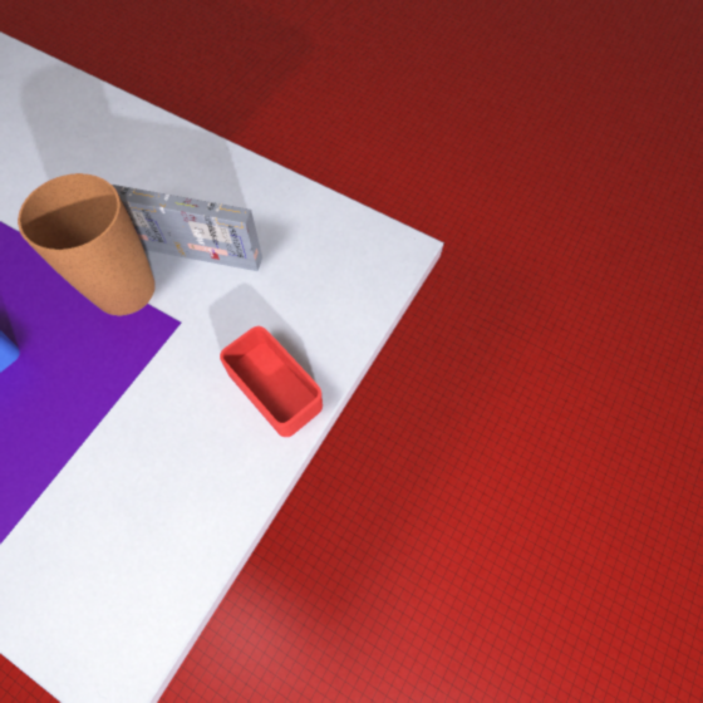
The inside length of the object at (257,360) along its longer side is 4 in.
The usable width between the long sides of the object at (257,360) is 2 in.
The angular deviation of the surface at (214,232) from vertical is 0°.
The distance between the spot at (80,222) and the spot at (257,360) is 8 in.
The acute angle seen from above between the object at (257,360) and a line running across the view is 48°.
